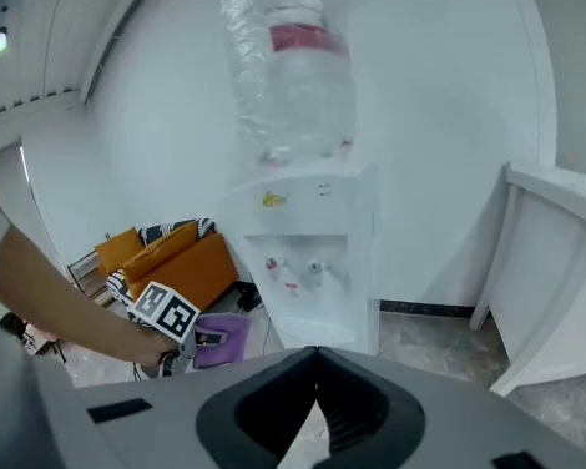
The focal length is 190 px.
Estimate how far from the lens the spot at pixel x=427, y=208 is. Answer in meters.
0.630 meters
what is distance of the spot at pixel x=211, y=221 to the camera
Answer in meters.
1.313 meters
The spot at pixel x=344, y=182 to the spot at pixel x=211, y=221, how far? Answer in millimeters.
1232 millimeters
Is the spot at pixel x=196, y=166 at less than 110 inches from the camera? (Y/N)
Y
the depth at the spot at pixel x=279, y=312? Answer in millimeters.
529 millimeters
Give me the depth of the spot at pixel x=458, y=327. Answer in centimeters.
67.3 centimeters
